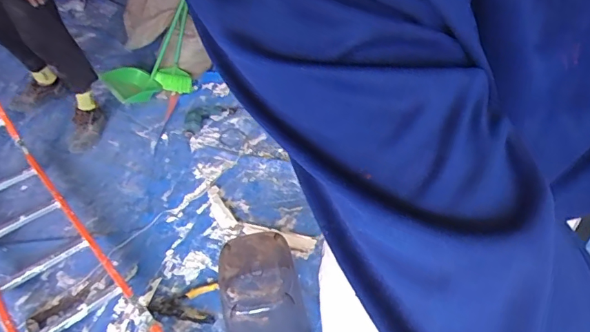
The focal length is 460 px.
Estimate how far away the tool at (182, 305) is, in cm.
149.4
